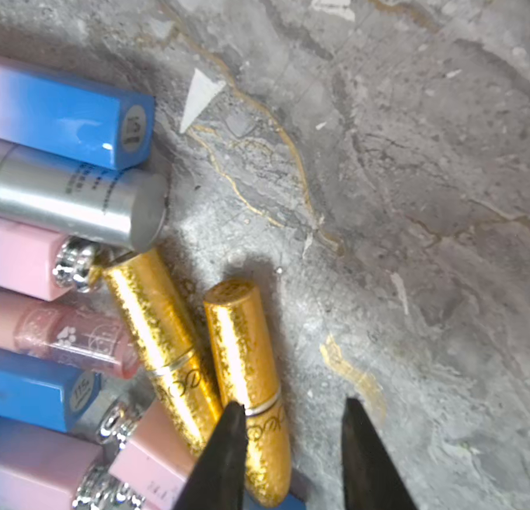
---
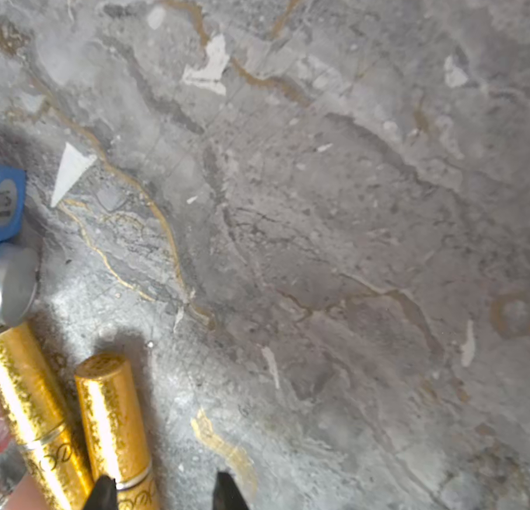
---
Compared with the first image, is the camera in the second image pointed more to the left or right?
right
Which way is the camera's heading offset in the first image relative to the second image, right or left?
left
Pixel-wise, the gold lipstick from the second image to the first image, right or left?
right
